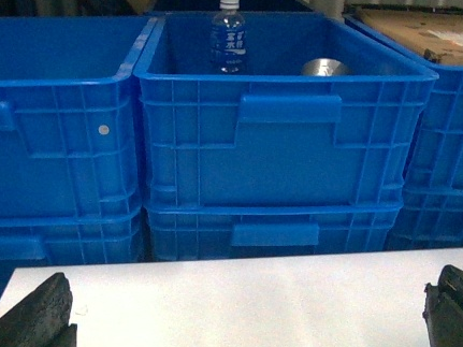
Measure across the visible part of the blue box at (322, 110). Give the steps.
Actual size ≈ 29.4 cm
Edge pixels: (144, 110), (421, 110)
Size in pixels = 421 − 144 = 277 px
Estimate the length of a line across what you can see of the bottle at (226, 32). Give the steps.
Actual size ≈ 5.7 cm
Edge pixels: (211, 32), (245, 32)
Size in pixels = 245 − 211 = 34 px
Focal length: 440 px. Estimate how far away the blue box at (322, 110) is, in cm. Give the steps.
Distance = focal length × actual size ÷ size in pixels = 440 × 29.4 ÷ 277 = 46.7 cm
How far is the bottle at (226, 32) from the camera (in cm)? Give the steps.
Distance = focal length × actual size ÷ size in pixels = 440 × 5.7 ÷ 34 = 73.8 cm
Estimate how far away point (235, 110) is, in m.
0.45
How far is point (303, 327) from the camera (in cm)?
42.6
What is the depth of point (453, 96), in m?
0.49
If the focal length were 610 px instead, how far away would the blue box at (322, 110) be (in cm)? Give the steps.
Distance = focal length × actual size ÷ size in pixels = 610 × 29.4 ÷ 277 = 64.7 cm
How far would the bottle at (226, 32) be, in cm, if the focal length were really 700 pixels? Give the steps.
Distance = focal length × actual size ÷ size in pixels = 700 × 5.7 ÷ 34 = 117.4 cm
